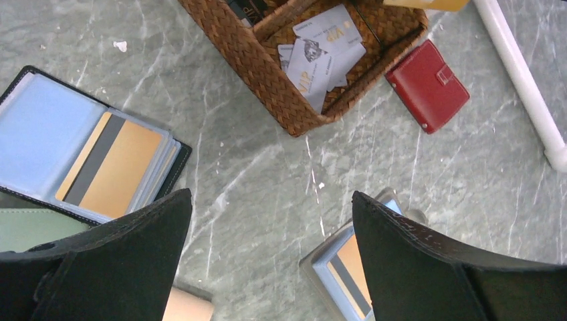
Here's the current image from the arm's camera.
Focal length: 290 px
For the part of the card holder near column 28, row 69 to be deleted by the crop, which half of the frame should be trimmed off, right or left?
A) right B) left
B)

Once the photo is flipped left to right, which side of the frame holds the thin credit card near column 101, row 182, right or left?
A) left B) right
B)

